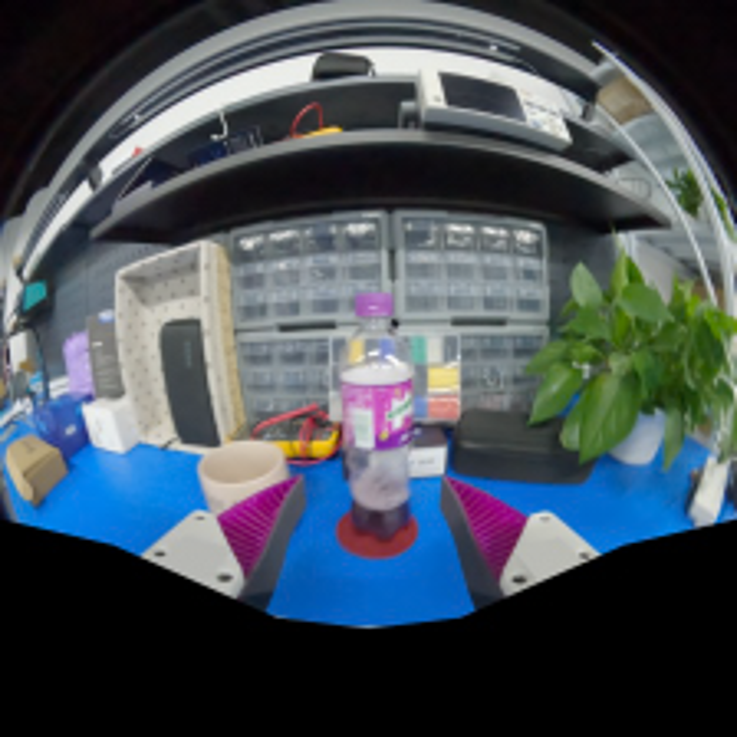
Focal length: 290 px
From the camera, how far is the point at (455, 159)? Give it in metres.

0.300

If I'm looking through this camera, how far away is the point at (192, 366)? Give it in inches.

15.3

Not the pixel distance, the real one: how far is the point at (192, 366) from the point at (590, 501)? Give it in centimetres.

60.4

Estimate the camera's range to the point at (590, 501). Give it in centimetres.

25.1

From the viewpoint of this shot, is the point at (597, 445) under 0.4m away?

Yes

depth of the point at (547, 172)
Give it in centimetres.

27.6

